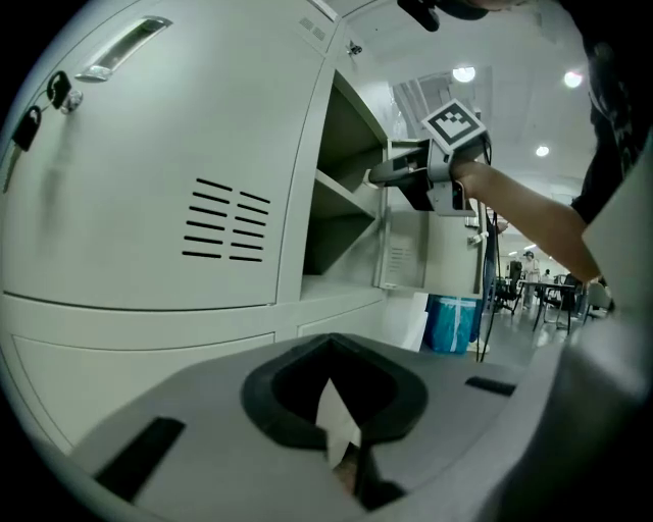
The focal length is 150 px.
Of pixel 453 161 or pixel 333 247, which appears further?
pixel 333 247

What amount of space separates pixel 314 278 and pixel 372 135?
0.443 metres

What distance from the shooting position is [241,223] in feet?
0.389

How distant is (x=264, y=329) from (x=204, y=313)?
0.060 meters

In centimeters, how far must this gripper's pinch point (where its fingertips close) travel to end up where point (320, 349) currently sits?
2.1

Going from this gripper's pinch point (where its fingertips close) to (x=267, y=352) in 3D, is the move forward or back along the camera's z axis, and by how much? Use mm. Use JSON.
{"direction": "back", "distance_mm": 30}

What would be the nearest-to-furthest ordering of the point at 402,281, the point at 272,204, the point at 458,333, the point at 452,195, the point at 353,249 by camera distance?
the point at 272,204 → the point at 452,195 → the point at 402,281 → the point at 353,249 → the point at 458,333

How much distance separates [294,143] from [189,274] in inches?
6.51

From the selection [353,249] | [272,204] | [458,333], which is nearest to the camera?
[272,204]

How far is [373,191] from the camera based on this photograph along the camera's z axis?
0.430 meters

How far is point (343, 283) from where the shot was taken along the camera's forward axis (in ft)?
1.283

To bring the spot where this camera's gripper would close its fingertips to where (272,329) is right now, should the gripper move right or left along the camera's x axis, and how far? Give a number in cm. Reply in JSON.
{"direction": "left", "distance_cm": 6.3}

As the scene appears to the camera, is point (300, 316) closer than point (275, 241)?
No

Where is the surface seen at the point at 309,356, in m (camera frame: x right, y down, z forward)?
(-0.010, 0.057, 0.082)

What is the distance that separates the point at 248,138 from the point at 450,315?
1608 mm

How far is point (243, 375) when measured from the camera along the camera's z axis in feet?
0.182

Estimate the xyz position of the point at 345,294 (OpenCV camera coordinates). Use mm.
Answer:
(31, 56, 250)

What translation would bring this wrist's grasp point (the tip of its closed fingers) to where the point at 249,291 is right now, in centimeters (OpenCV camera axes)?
(-7.7, -2.6, 1.8)

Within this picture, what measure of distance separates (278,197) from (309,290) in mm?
159

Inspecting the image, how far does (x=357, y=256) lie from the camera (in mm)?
456

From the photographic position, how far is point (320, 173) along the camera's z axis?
253mm

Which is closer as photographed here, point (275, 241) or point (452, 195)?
point (275, 241)

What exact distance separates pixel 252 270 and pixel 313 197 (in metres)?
0.259

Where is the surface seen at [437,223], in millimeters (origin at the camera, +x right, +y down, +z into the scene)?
(264, -88, 319)

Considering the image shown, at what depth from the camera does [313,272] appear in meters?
0.580

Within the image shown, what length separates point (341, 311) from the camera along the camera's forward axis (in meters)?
0.234

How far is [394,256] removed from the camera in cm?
36.1
